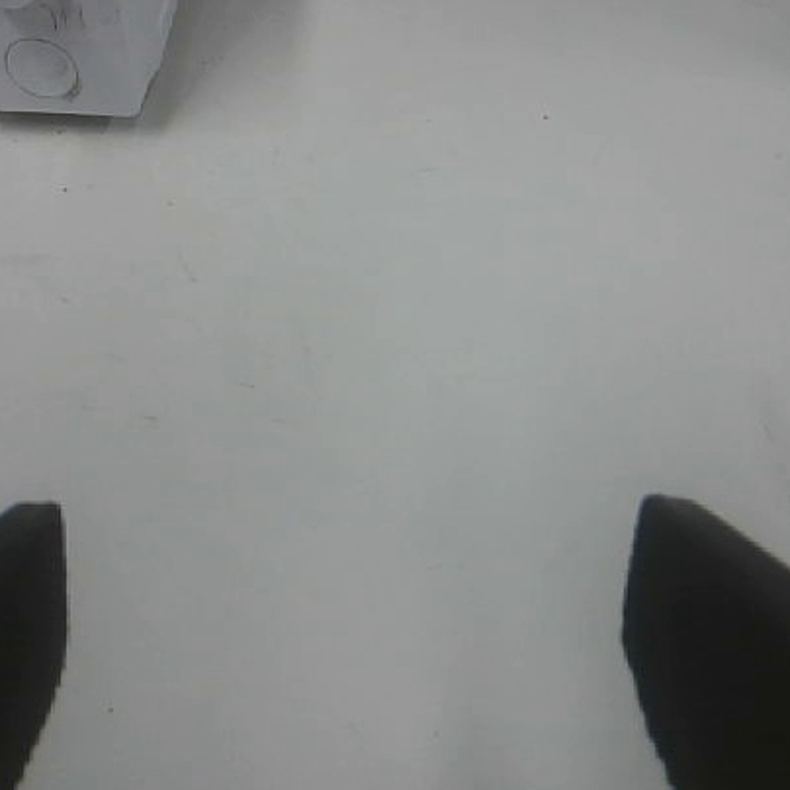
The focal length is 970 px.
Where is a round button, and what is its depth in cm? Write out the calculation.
Location: (42, 69)
Edges: (6, 68), (77, 68)
Apparent span = 77 - 6 = 71 px
Real span ≈ 3.6 cm
Depth = focal length × real span / apparent span = 970 × 3.6 / 71 = 49.2 cm
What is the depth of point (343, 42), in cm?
59.7
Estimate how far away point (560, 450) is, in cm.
41.2
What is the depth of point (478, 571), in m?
0.38
